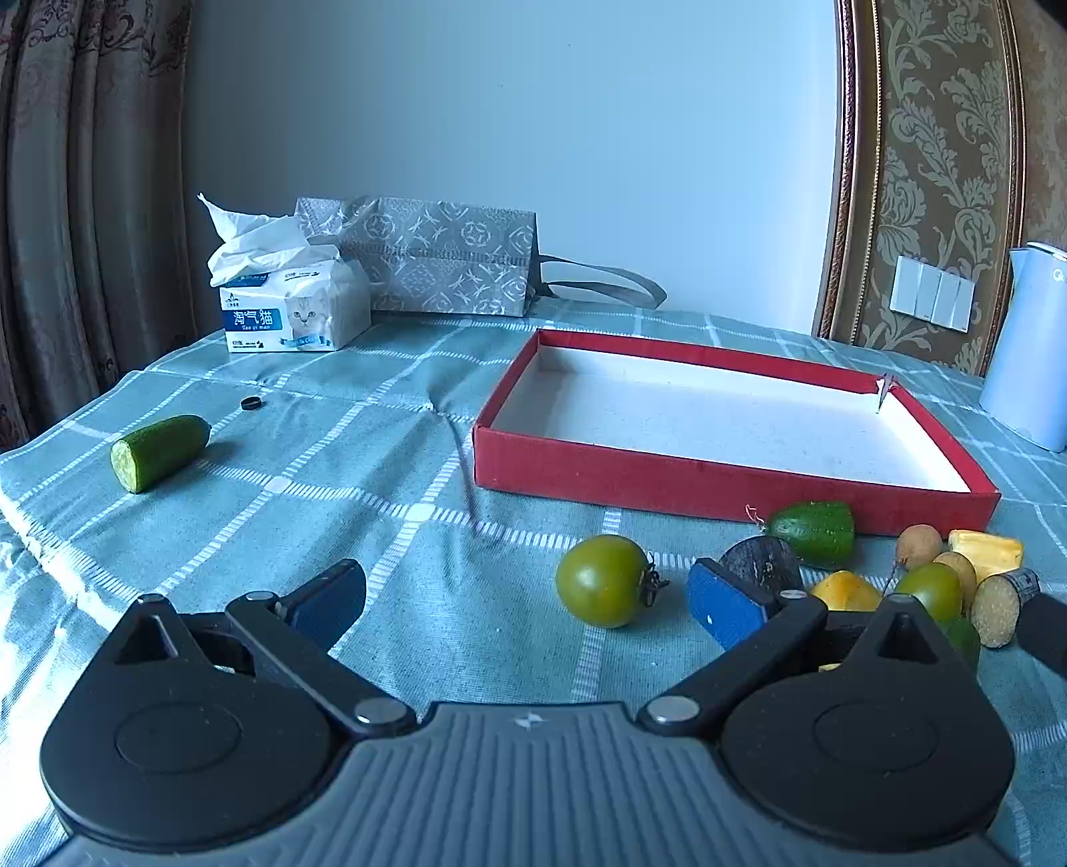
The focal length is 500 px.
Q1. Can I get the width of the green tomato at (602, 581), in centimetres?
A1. ~3 centimetres

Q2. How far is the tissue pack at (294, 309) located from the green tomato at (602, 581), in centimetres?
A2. ~38 centimetres

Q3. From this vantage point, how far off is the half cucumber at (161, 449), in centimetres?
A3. ~24 centimetres

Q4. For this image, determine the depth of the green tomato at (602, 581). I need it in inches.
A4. ~7 inches

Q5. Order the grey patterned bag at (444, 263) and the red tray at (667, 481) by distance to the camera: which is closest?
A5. the red tray

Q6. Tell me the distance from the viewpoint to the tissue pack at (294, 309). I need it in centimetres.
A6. ~41 centimetres

